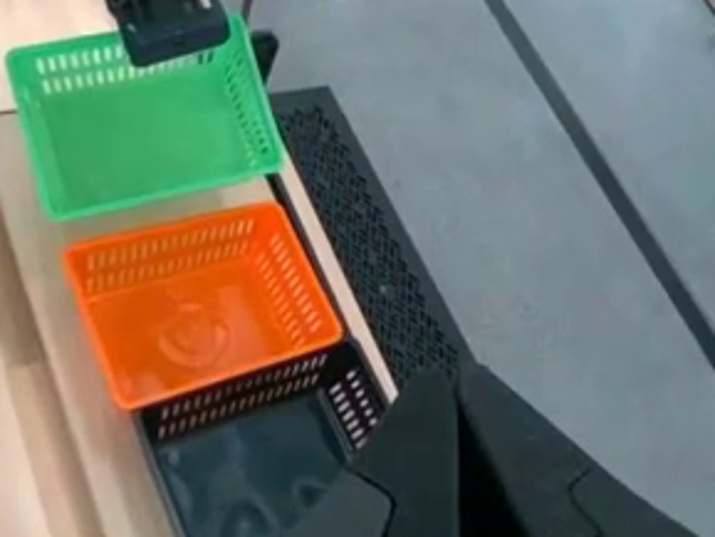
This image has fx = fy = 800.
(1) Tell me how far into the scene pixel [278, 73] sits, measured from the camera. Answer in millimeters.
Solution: approximately 2044 millimeters
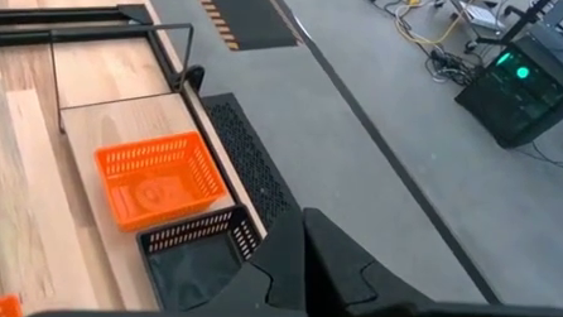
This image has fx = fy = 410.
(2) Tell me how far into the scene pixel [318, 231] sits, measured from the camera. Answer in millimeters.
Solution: approximately 90 millimeters
